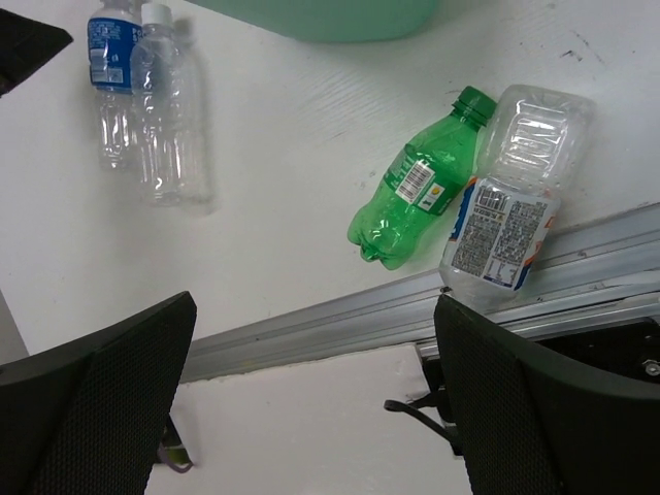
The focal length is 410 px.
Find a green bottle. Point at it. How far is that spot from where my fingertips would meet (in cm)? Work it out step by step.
Where the fingertips would meet: at (313, 298), depth ≈ 14.9 cm
Green bottle: at (429, 172), depth ≈ 30.7 cm
Ahead = object depth - fingertip depth = 30.7 - 14.9 = 15.8 cm
Right of the fingertips ≈ 8.2 cm
Down from the fingertips ≈ -7.8 cm
Straight-line distance = √(ahead² + right² + down²) = √(15.8² + 8.2² + (-7.8)²) = 19.4 cm
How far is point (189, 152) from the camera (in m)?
0.482
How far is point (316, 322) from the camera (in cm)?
46.9
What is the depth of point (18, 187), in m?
0.656
